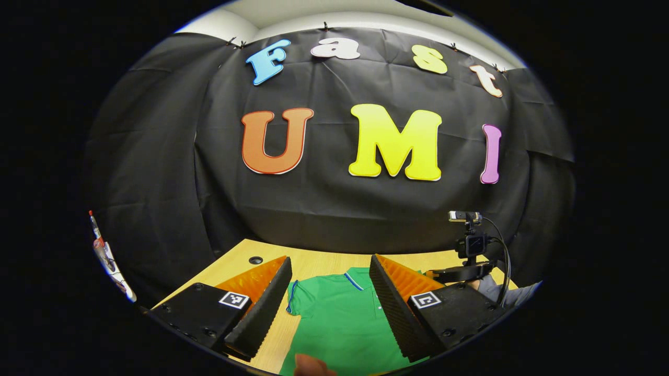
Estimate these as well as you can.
Question: Tell me how far into the scene the point at 348,246 sits, measured from the camera. No need to be exact. Tell me briefly.
Answer: The point at 348,246 lies at roughly 61 centimeters from the camera.

Question: please estimate depth for the point at 427,160
No need to be exact. Tell me briefly.
Answer: Seen from the camera, the point at 427,160 lies at a depth of 53 centimeters.

Question: Can you estimate how far the point at 323,79 is from the point at 348,76? No need to be exact. Tell me briefly.
Answer: From the point at 348,76 to the point at 323,79 it is 11 centimeters.

